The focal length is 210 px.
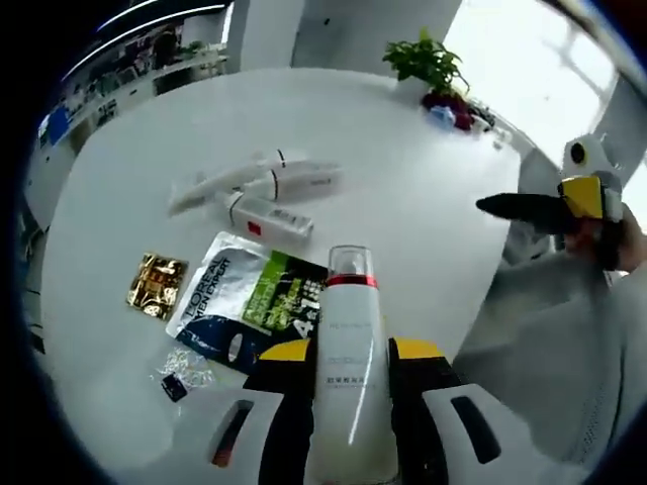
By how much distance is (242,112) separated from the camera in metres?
0.369

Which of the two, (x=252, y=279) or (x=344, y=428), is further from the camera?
(x=252, y=279)

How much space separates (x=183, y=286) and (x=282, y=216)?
121mm

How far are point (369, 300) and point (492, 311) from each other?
0.213m

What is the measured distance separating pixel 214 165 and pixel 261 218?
16.2 centimetres

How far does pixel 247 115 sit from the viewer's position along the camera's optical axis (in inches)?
14.29

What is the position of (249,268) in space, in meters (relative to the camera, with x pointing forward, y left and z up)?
(0.185, 0.089, -0.018)

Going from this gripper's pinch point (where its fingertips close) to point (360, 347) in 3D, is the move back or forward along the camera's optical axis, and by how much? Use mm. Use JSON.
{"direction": "back", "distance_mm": 30}

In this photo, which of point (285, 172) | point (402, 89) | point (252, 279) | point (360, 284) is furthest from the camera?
point (402, 89)

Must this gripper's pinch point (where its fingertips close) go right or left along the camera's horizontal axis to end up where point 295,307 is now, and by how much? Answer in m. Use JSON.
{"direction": "left", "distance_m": 0.040}

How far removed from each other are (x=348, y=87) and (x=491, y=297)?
2.745 feet

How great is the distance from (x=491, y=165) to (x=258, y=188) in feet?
2.423

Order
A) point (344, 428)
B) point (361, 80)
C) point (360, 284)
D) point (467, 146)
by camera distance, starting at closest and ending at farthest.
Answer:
point (344, 428) < point (360, 284) < point (467, 146) < point (361, 80)

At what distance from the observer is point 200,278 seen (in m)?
0.167

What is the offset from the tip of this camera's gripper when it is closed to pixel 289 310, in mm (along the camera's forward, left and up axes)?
(49, 45, -2)

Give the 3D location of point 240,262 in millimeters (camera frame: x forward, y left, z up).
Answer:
(186, 100, -12)

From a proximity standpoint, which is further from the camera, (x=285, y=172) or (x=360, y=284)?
(x=285, y=172)

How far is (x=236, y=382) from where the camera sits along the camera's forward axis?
12.9cm

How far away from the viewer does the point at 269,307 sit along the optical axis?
170mm

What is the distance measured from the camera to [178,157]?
9.87 inches

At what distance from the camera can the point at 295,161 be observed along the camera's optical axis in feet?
0.819

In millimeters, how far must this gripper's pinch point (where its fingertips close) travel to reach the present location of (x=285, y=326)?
63

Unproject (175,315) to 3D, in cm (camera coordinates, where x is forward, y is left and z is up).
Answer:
(14.0, 15.2, -5.9)

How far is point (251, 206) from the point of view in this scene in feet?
0.638

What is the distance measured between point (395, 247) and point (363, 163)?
0.545 feet

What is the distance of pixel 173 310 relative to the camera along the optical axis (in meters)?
0.142

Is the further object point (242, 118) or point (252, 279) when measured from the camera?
point (242, 118)
